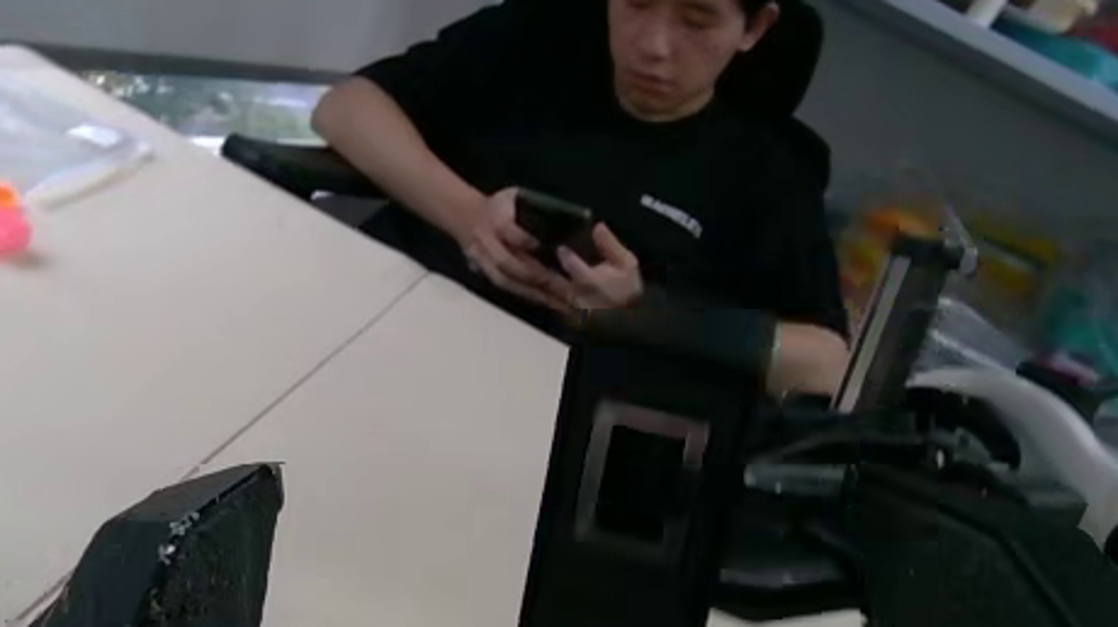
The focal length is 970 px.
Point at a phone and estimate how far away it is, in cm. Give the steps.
Position in the image: (560, 224)
Edges: (522, 230), (595, 221)
Size in the image = √((595 − 522)² + (230 − 221)²) = 74 px
True size ≈ 6.5 cm
Depth = focal length × true size / size in the image = 970 × 6.5 / 74 = 85.2 cm
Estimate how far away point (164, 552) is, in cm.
7.2
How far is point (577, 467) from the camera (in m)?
0.116
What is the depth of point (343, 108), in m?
1.041
